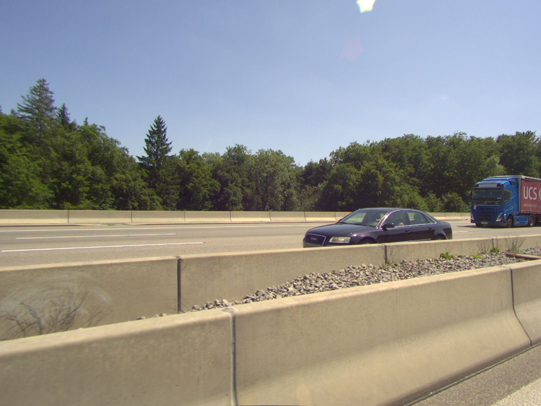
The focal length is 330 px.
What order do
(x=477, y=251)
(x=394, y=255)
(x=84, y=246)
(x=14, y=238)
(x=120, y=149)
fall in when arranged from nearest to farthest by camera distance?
1. (x=394, y=255)
2. (x=477, y=251)
3. (x=84, y=246)
4. (x=14, y=238)
5. (x=120, y=149)

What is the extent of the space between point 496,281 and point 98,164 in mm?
54023

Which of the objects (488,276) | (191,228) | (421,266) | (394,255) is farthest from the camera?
(191,228)

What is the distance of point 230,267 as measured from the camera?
4176 mm

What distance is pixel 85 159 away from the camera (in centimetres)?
4762

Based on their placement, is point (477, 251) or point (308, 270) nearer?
point (308, 270)

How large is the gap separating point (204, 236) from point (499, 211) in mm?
23590

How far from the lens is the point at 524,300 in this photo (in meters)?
4.03

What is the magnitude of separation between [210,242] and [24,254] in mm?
5378

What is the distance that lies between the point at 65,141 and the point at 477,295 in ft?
177

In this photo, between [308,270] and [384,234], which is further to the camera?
[384,234]

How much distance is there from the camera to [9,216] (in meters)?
18.4

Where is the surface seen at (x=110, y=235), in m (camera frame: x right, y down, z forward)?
(-6.45, 1.26, 13.38)

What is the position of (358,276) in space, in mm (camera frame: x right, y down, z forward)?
(1201, 968, 4549)

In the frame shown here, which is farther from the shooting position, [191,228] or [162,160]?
[162,160]

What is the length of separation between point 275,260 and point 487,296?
246cm

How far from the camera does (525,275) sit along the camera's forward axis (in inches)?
159

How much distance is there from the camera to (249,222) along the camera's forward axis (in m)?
22.9

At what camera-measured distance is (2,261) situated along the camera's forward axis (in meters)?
7.54

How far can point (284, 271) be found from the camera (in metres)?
4.58

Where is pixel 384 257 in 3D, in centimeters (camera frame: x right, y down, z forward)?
(193, 89, 564)

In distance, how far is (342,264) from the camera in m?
5.14

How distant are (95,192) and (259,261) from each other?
179 ft
